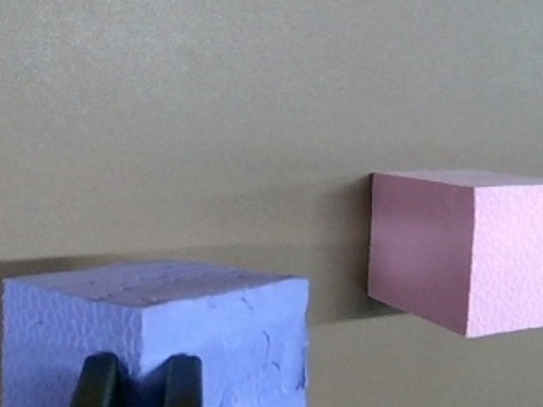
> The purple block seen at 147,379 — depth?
0.155 meters
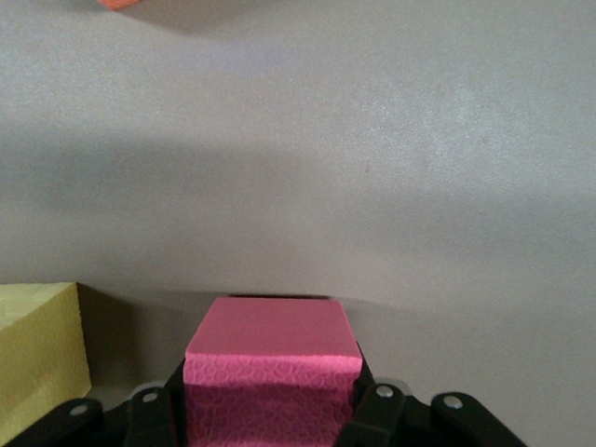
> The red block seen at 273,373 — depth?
0.119 meters
